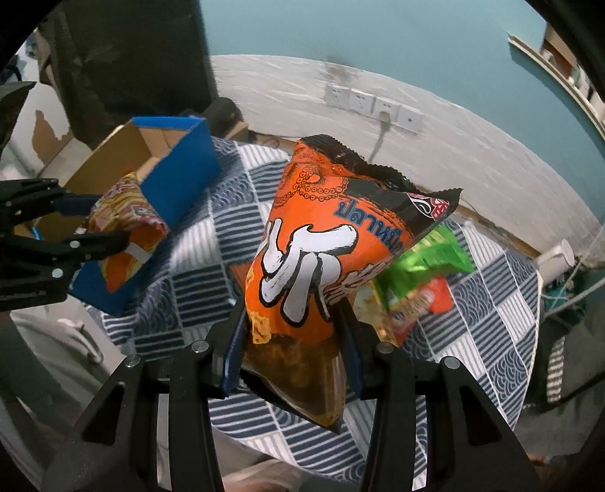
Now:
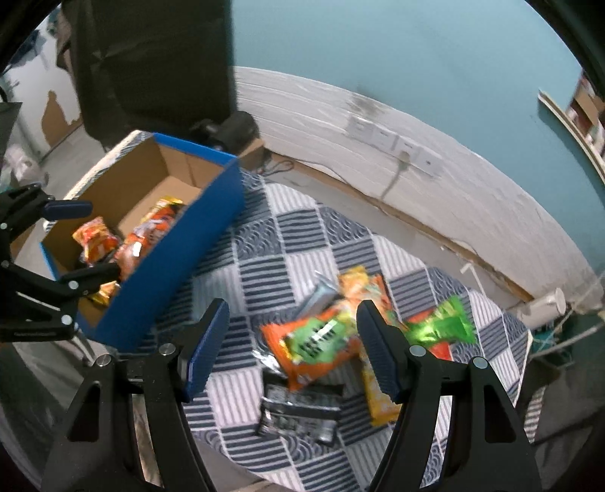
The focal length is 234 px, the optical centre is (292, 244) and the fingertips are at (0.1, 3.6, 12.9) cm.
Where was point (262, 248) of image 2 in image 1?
[236, 200]
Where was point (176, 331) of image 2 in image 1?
[156, 288]
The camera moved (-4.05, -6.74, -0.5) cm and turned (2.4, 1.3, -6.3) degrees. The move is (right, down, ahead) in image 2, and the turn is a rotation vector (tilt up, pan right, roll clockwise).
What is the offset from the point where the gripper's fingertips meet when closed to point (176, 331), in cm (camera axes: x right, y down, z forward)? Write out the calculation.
In image 1: (156, 288)
Lens distortion: too large to triangulate
Depth ≈ 27.1 cm
Right of the camera ≈ -15.6 cm
Down from the camera ≈ 11.6 cm
From the fingertips = (right, down, depth) - fingertips = (-15.6, 11.6, 27.1) - (0.1, 3.6, 12.9) = (-15.7, 8.0, 14.2) cm
Between the fingers? no
